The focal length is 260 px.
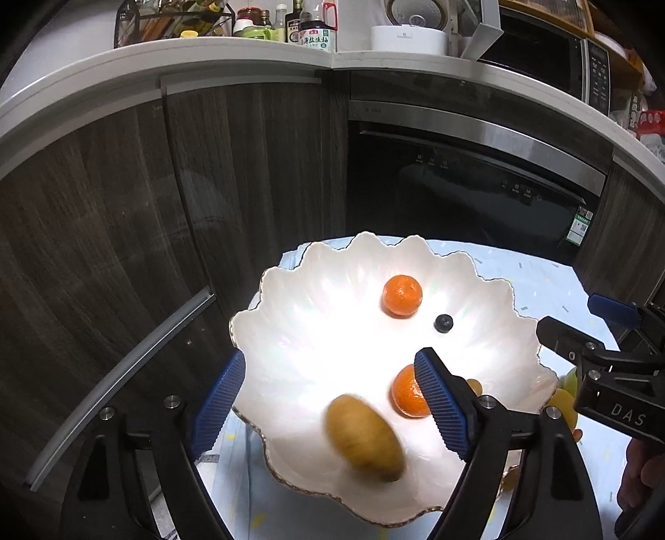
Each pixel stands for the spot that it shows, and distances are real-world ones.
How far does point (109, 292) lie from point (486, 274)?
1.752ft

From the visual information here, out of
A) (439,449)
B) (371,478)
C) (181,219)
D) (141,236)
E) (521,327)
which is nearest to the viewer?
(371,478)

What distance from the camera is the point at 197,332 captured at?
1.326 feet

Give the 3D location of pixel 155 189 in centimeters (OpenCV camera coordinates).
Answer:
(-21.9, -11.8, 25.2)

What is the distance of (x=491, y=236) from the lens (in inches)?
18.87

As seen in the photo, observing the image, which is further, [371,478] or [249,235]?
[249,235]

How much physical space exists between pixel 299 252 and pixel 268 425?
26.2cm

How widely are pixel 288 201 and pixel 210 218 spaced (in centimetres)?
19.8

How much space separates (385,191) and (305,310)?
0.42 m

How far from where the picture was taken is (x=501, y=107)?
30.6 centimetres

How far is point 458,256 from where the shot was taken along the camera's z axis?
0.883 feet

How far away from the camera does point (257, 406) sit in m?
0.16

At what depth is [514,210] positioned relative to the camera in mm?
411

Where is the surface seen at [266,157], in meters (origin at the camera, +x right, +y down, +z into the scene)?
(-0.111, -0.220, 0.402)

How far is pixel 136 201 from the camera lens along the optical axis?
0.23 m

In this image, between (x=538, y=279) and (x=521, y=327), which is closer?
(x=521, y=327)

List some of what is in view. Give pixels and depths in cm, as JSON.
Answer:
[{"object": "blueberry", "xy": [444, 322], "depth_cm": 25.6}, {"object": "white scalloped bowl", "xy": [305, 305], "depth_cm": 25.2}, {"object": "blurred yellow-brown oval fruit", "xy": [364, 437], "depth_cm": 14.6}]

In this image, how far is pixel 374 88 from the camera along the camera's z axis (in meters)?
0.41
